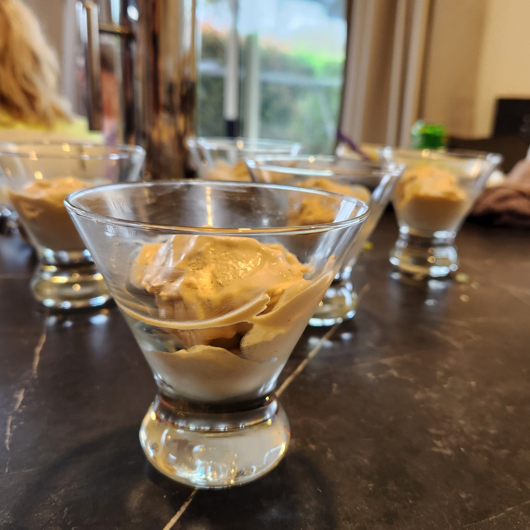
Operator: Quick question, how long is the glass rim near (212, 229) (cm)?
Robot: approximately 10.4 cm
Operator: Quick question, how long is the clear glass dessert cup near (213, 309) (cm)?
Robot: approximately 11.2 cm
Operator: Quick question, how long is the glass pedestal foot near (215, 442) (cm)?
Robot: approximately 5.6 cm
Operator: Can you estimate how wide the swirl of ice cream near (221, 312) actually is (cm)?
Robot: approximately 6.8 cm
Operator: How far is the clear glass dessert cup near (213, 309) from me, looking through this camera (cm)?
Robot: approximately 24.4 cm
